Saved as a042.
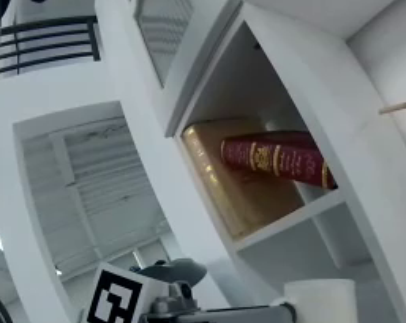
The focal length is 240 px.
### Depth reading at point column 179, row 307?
About 21.0 centimetres

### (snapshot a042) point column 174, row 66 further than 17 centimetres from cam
Yes

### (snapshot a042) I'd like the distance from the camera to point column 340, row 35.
About 37.5 centimetres

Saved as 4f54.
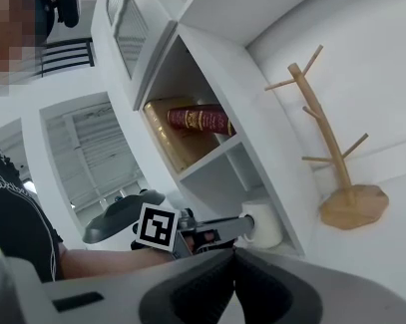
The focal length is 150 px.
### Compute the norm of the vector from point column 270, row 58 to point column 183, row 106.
About 27.5 centimetres

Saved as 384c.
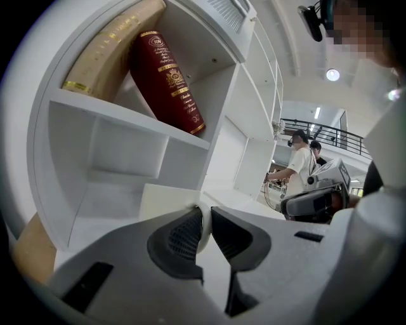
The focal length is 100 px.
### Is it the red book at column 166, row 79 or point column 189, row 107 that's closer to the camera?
The red book at column 166, row 79

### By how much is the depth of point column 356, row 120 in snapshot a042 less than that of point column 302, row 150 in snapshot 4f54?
8.4 centimetres

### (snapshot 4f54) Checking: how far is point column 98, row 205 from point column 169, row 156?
About 504.7 centimetres

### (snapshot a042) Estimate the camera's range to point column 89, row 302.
About 20.2 centimetres

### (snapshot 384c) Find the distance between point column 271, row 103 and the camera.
About 45.8 centimetres

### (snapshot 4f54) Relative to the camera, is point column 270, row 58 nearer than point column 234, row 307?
No

